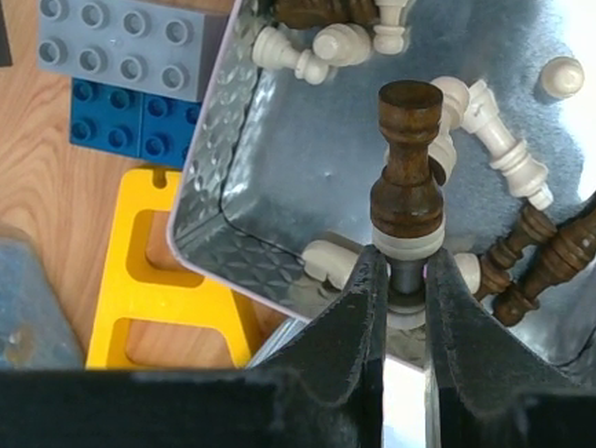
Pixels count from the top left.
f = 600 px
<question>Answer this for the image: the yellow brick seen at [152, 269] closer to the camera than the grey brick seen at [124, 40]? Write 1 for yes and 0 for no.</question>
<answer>0</answer>
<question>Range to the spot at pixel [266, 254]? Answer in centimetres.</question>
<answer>approx. 26.0 cm</answer>
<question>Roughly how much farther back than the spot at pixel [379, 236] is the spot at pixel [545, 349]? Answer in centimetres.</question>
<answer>approx. 11.3 cm</answer>
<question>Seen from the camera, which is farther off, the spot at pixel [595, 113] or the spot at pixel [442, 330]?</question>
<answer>the spot at pixel [595, 113]</answer>
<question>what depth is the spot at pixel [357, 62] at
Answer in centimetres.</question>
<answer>approx. 22.5 cm</answer>
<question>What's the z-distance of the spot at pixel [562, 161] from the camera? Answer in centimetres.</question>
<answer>approx. 22.1 cm</answer>
